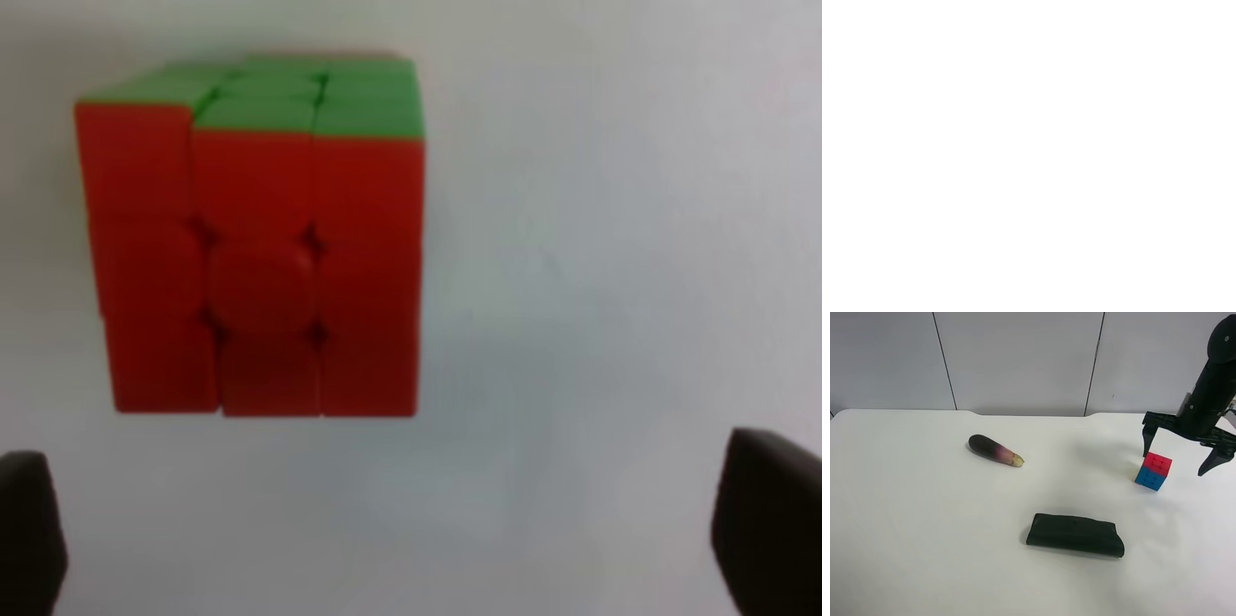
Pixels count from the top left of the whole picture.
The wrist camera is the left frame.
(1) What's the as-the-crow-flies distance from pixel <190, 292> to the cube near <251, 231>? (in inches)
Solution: 0.6 inches
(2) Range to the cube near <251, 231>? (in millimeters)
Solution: 131 millimeters
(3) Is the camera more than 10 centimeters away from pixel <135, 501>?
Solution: Yep
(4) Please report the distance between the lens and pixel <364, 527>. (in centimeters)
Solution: 24.0 centimeters
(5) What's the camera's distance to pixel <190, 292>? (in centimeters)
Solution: 13.6 centimeters
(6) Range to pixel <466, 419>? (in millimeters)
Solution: 226 millimeters
